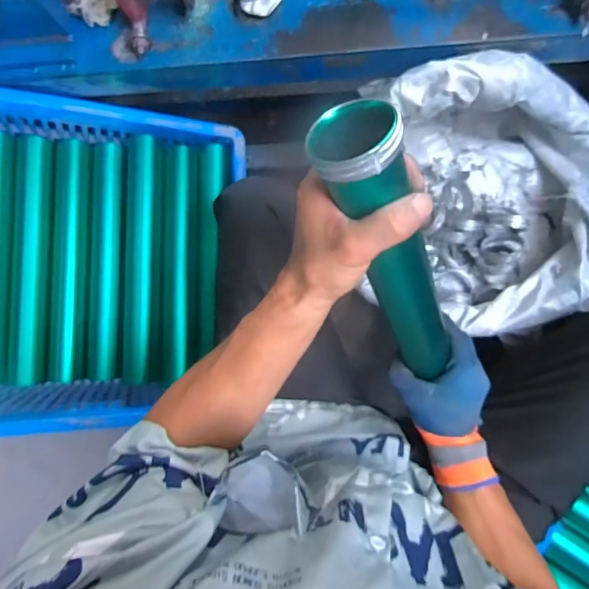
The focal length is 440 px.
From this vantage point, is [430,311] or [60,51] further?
[60,51]

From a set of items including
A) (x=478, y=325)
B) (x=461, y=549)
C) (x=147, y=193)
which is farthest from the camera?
(x=147, y=193)

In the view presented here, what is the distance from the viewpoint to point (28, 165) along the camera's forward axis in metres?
0.650

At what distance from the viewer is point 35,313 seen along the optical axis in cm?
64.3

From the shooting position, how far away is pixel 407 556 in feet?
1.069

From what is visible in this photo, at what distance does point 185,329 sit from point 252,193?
9.64 inches

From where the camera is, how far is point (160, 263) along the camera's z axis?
0.658m

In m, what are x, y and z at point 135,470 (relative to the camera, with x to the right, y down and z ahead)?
(-0.123, 0.137, 0.341)

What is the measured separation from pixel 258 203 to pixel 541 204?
43.1 cm

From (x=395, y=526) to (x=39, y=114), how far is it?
69.3 centimetres

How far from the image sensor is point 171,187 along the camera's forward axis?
66.8cm

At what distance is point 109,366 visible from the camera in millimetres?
670

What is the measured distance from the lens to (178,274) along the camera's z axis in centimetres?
66.6

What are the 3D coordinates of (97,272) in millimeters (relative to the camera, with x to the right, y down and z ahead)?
(-302, -33, 672)

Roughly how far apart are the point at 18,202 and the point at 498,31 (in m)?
0.669

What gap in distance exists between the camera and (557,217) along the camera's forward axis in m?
0.647

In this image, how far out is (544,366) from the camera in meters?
0.545

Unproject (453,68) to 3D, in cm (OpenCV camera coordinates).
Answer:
(17.8, -25.2, 49.2)

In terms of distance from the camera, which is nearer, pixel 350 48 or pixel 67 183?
pixel 350 48

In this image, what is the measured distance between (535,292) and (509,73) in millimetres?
275

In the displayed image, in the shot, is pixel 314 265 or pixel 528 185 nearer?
pixel 314 265

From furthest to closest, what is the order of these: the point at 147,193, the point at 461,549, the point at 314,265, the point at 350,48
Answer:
the point at 147,193 → the point at 350,48 → the point at 461,549 → the point at 314,265

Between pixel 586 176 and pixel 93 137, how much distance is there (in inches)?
28.72
